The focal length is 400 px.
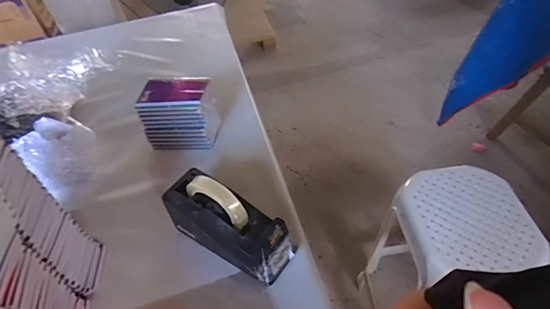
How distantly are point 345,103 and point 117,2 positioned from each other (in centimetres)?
116.3

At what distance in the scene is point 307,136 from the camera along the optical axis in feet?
6.335

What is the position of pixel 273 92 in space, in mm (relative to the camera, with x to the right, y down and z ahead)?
(-6, -326, 2119)

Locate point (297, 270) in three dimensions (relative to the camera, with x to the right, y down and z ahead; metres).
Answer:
(0.033, 0.176, 0.610)

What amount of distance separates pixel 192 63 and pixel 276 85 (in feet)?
3.696

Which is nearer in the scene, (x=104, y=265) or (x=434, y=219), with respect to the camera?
(x=104, y=265)

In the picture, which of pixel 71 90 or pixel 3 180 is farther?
pixel 71 90

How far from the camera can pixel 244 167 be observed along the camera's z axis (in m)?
0.768

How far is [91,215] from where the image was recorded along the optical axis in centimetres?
72.0

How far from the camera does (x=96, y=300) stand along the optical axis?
61.1 cm

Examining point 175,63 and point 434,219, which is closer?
point 434,219

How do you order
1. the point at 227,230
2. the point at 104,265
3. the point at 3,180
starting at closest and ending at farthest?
the point at 3,180
the point at 227,230
the point at 104,265

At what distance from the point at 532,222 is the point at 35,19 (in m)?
1.995

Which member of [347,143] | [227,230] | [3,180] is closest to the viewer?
[3,180]

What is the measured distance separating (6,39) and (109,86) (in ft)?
3.671

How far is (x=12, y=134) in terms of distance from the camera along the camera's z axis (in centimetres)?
73.1

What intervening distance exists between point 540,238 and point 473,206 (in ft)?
0.468

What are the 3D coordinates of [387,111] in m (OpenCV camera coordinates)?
(0.531, -0.204, 1.911)

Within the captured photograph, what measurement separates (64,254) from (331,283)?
1052mm

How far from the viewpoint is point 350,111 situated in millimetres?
1970

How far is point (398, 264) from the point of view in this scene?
137.6 cm

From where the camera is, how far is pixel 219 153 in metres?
0.795

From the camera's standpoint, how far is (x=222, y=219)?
59.0cm
